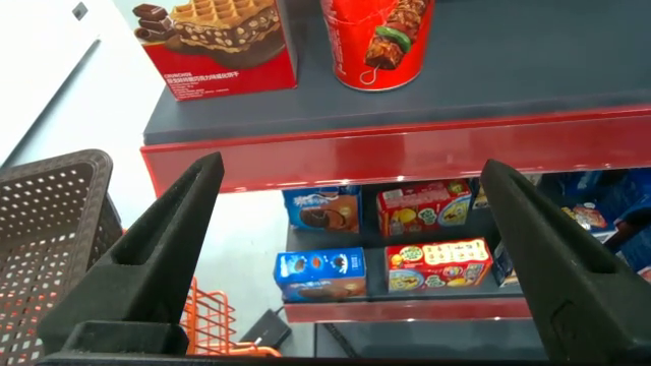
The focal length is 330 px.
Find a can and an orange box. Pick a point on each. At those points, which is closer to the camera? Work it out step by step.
Can: at (378, 28), depth ≈ 20.4 cm
Orange box: at (449, 263), depth ≈ 49.0 cm
Depths: 20.4 < 49.0
Answer: can
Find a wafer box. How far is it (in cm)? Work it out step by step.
Position in the image: (216, 42)
Opposite edges: (144, 50), (293, 50)
Apparent span = 293 - 144 = 149 px
Actual span ≈ 10.2 cm
Depth = focal length * actual span / apparent span = 330 * 10.2 / 149 = 22.6 cm
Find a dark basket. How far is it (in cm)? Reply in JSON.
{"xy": [59, 219], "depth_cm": 36.1}
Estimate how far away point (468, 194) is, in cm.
55.0
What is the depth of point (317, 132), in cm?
22.7
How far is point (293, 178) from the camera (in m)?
0.243
